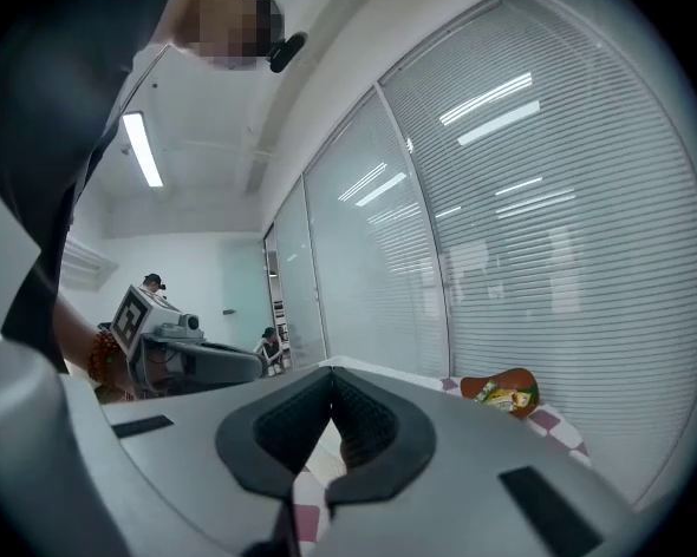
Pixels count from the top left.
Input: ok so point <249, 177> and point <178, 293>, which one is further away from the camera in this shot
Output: point <249, 177>
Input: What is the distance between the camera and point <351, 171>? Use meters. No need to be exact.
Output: 1.1 meters
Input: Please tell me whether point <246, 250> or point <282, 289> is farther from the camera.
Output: point <246, 250>
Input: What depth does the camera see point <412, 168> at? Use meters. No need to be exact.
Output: 0.8 meters
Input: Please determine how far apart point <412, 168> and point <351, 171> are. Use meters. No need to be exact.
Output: 0.5 meters
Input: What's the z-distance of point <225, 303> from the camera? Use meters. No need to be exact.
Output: 2.7 meters
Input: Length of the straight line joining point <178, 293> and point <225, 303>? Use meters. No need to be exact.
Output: 0.9 meters
